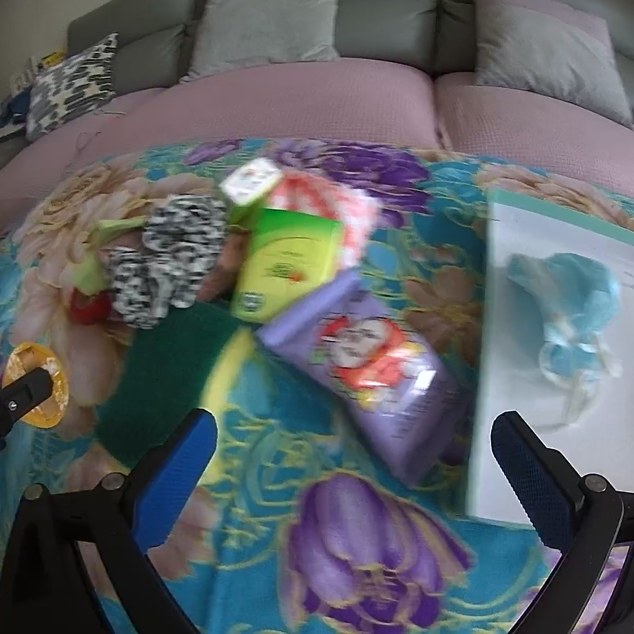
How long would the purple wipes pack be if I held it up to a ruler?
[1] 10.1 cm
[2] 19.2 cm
[1] 10.1 cm
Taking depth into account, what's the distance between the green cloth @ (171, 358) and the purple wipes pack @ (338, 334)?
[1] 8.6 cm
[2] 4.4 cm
[1] 8.6 cm
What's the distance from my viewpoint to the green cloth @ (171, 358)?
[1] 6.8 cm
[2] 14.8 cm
[2] 14.8 cm
